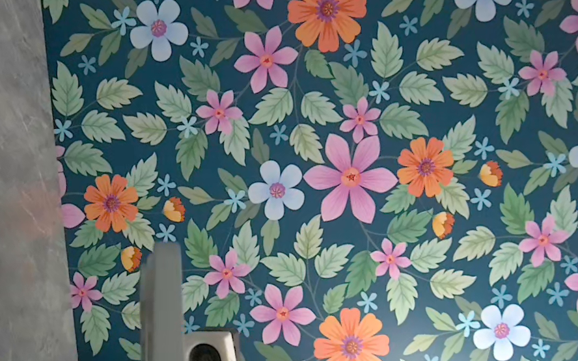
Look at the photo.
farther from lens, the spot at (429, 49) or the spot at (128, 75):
spot at (429, 49)
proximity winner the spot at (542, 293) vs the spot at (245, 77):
spot at (245, 77)
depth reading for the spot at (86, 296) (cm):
63.4
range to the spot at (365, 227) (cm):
74.1
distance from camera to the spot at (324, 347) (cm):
72.5
